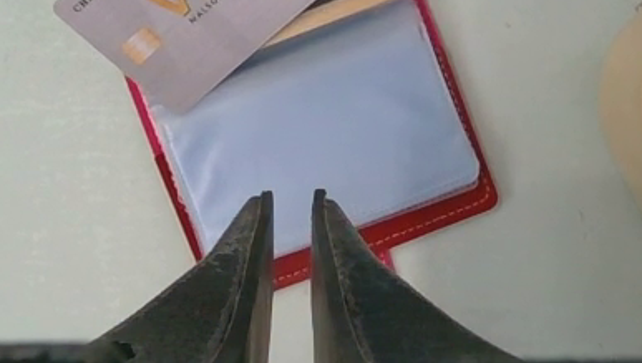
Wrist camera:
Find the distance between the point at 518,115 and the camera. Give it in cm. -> That's 24.8cm.
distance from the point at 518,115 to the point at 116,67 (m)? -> I get 0.135m.
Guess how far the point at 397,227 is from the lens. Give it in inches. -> Looks like 9.8in.
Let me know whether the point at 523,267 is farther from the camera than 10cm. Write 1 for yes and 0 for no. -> 1
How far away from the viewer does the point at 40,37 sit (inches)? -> 9.4in from the camera.
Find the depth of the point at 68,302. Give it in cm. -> It's 24.9cm away.
